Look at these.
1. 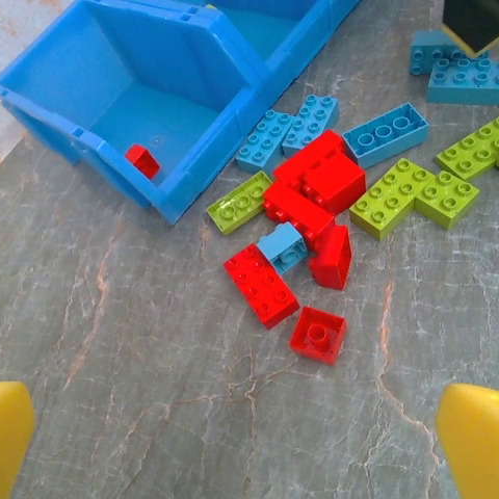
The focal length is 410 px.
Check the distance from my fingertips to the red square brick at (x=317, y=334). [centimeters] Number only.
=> 21.1
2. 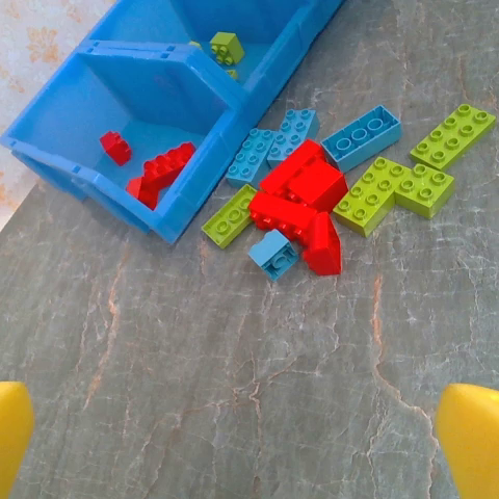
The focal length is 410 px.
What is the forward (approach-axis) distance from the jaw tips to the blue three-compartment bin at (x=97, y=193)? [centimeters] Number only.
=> 29.2
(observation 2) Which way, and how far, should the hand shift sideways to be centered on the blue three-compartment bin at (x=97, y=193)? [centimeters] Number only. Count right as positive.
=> -12.5
